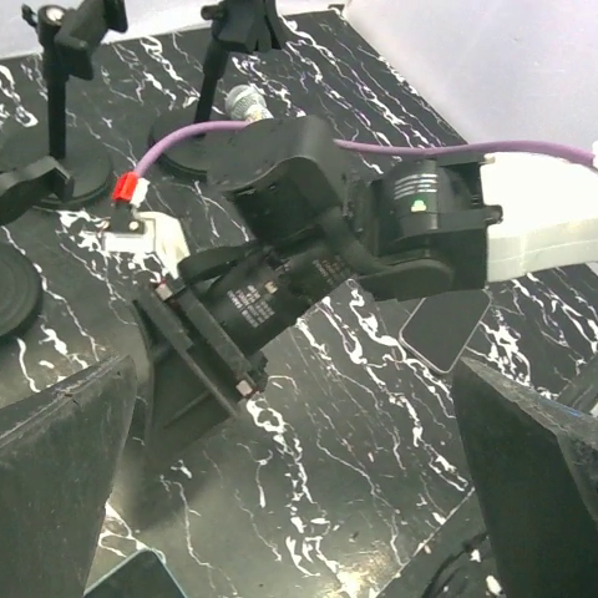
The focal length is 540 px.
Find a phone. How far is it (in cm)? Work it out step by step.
Position in the image: (436, 330)
Edge pixels: (418, 306), (470, 337)
Apparent size = sqrt((470 - 418)^2 + (337 - 306)^2) = 61 px
Physical size ≈ 7.4 cm
Depth = focal length * physical size / apparent size = 540 * 7.4 / 61 = 65.5 cm
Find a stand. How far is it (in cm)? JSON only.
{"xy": [74, 30], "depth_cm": 41.5}
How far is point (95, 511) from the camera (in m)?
0.12
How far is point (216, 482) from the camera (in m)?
0.47
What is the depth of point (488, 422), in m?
0.12
